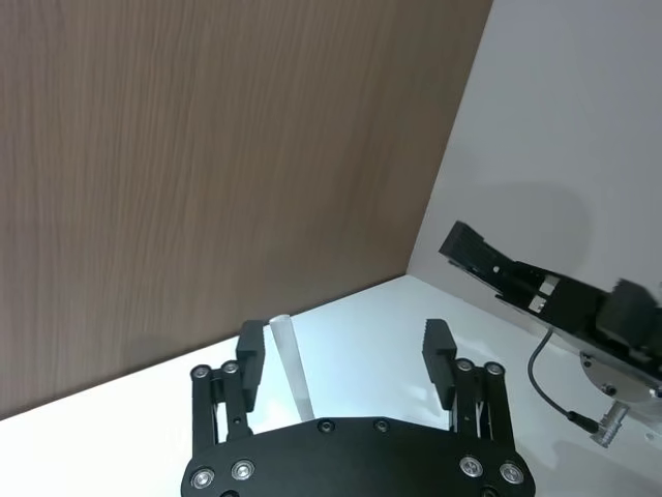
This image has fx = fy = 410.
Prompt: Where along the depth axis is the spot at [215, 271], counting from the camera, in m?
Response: ~0.438 m

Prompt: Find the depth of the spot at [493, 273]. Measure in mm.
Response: ~220 mm

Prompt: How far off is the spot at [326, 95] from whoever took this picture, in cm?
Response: ~45.5 cm

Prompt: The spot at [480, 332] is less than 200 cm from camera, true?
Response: yes

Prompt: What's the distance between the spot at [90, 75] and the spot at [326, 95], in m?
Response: ~0.248 m

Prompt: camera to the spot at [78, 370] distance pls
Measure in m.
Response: ~0.358 m

